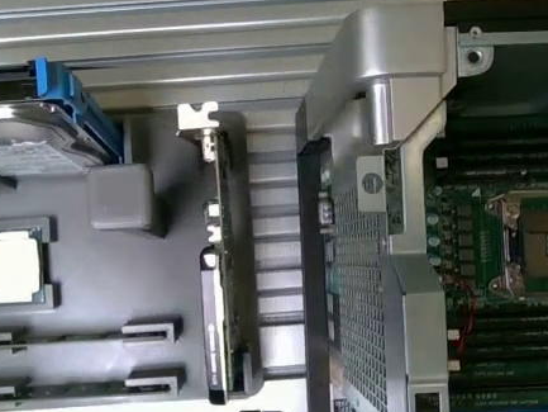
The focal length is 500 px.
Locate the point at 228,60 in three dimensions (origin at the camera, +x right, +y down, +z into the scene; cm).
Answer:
(-3.5, -10.9, 38.2)

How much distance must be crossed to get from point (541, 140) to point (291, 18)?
0.200m

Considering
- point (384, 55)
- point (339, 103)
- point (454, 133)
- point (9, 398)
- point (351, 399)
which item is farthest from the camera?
point (454, 133)

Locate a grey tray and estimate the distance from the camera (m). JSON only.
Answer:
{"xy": [72, 247], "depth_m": 0.347}

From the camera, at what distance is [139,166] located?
0.222 m

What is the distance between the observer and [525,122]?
0.375 m

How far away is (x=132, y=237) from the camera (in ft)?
1.157

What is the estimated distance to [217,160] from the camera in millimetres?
276

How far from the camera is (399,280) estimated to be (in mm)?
207

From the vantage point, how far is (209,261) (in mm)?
283

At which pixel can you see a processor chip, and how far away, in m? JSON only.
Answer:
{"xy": [13, 266], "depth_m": 0.329}

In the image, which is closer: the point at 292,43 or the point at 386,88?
the point at 386,88

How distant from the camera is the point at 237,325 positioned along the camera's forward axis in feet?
1.056

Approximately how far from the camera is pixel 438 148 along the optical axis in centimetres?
36.1

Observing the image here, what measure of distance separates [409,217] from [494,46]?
7.8 cm

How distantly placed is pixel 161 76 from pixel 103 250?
137 millimetres

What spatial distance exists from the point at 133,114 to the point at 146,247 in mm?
100

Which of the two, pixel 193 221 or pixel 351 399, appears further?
pixel 193 221

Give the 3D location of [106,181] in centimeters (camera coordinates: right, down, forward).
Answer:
(-7.5, -1.1, 22.0)
